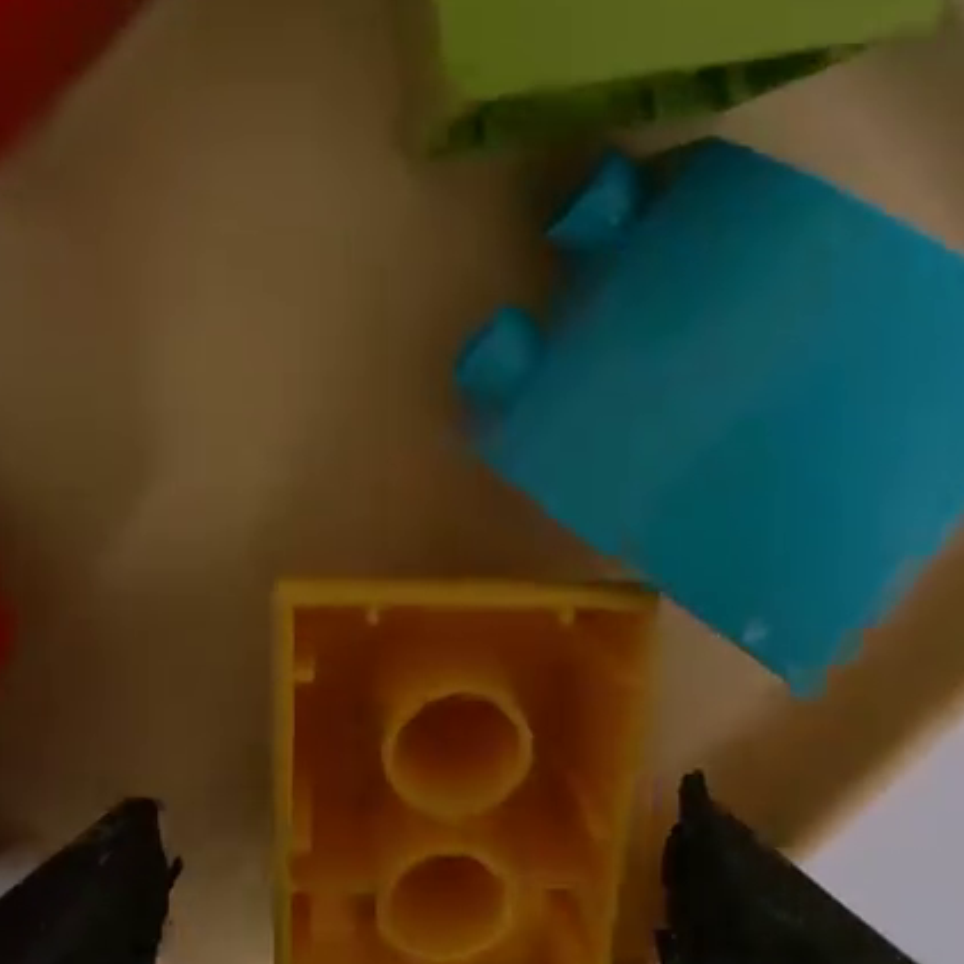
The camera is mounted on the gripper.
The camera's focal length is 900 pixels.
Question: Work out whether the wooden tray near (x=183, y=266) or the green brick near (x=663, y=28) is the more distant one.
Answer: wooden tray

Question: Not the length, the width: how wide is the teal brick near (x=789, y=391) (metres)?
Answer: 0.042

Question: Need depth of the yellow-orange brick near (x=444, y=839) from the camera. (Unit: metres)
Answer: 0.081

Question: Could you estimate how far the teal brick near (x=789, y=391) is from the camera (metres)?
Answer: 0.068

